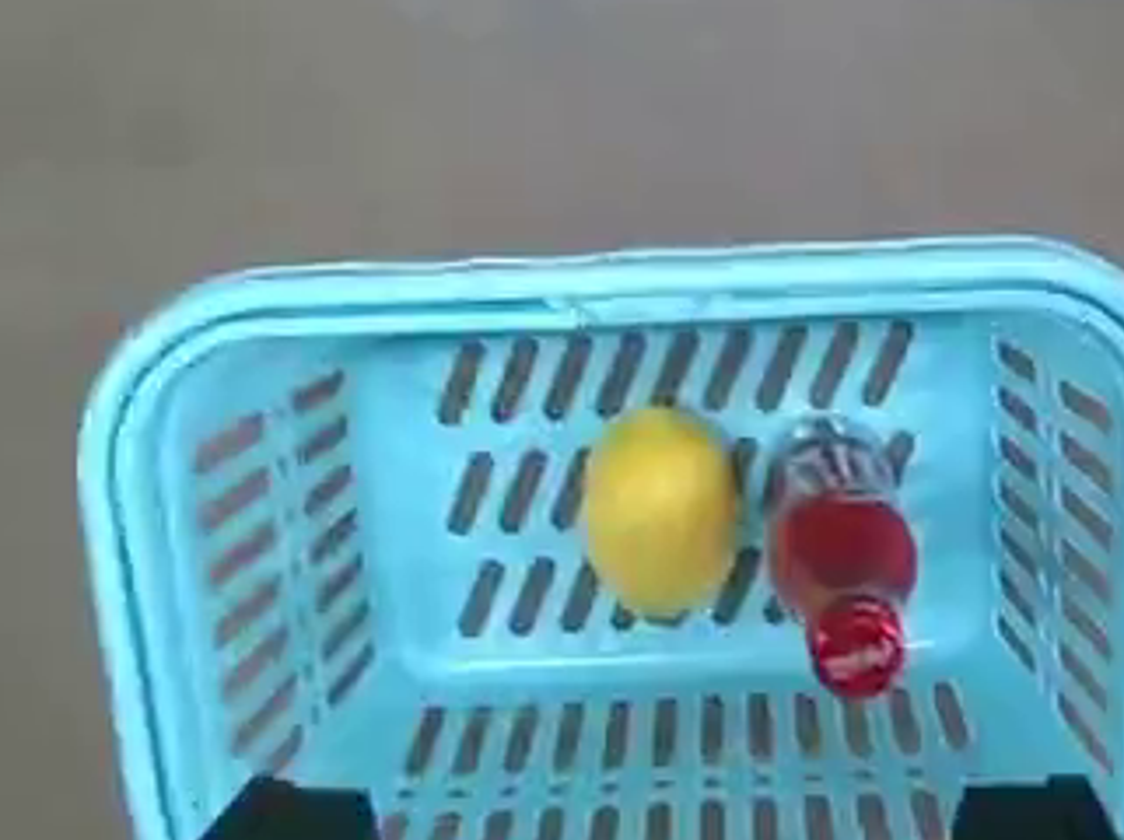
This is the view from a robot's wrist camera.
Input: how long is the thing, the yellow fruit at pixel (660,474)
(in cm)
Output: Roughly 8.2 cm.
